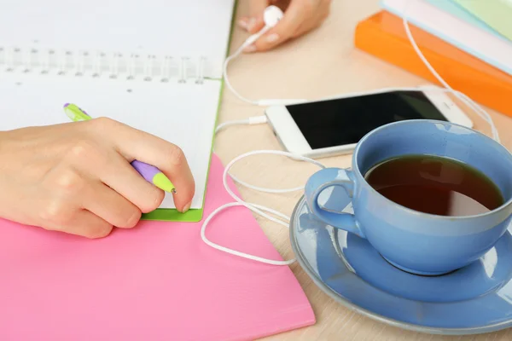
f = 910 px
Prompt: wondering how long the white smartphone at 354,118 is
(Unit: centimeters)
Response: Around 11.7 centimeters, longest side.

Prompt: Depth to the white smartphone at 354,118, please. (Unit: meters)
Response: Looks like 0.575 meters.

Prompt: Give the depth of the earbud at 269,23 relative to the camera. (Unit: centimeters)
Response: Somewhere near 66.0 centimeters.

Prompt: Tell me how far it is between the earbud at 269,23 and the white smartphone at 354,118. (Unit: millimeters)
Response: The distance is about 125 millimeters.

